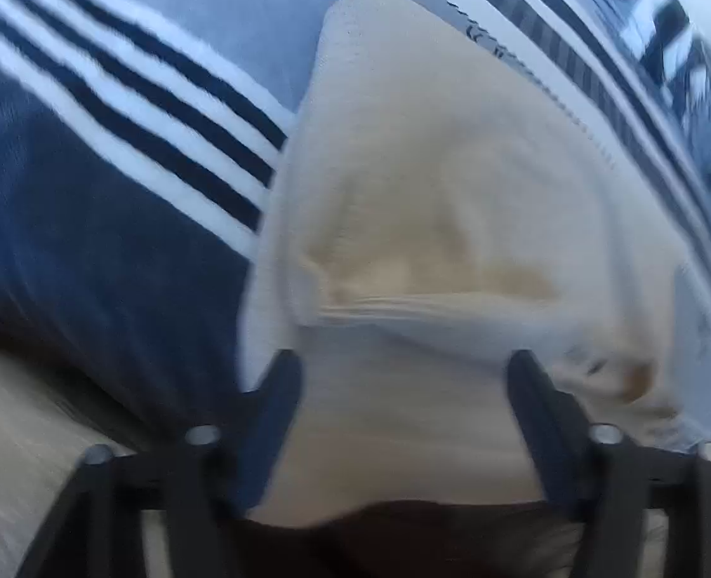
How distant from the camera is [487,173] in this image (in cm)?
23.8

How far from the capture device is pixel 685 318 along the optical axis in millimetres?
433

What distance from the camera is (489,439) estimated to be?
0.22 m

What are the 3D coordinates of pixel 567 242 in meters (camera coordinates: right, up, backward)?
(0.159, 0.033, -0.264)

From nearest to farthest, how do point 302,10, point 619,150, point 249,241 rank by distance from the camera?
point 249,241 < point 302,10 < point 619,150

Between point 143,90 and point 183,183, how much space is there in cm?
5.8

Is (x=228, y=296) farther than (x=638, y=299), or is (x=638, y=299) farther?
(x=638, y=299)

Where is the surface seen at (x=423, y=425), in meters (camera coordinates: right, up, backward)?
(0.035, -0.073, -0.198)

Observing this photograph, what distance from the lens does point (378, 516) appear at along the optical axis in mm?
183

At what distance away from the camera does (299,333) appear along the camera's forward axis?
17.9 centimetres

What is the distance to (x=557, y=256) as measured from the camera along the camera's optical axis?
0.841 feet

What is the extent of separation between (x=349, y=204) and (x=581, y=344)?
20.3 cm

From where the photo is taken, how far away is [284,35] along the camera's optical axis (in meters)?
0.20

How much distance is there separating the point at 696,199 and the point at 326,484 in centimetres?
92.7

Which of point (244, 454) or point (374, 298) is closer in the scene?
point (244, 454)

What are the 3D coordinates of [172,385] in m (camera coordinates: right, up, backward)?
(-0.078, -0.042, -0.151)

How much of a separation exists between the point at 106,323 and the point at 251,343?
66 mm

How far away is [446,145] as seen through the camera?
22.8 cm

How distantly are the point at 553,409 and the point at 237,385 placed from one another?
12.9cm

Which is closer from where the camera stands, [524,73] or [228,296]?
[228,296]

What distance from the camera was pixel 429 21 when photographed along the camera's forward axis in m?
0.24

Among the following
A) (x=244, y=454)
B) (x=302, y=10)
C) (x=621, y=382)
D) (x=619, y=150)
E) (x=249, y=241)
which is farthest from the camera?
(x=619, y=150)

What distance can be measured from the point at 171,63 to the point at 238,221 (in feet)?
0.32
